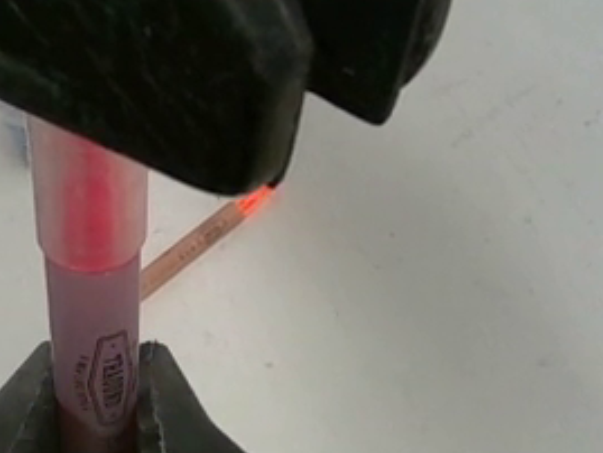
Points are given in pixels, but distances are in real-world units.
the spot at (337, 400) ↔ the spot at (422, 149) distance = 13.8cm.
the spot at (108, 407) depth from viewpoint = 11.0cm.
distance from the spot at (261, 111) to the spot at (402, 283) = 36.6cm.
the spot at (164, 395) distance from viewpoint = 11.5cm.
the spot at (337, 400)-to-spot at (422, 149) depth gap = 6.4cm.
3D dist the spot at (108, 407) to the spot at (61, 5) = 6.4cm.
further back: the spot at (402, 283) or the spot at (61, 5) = The spot at (402, 283).
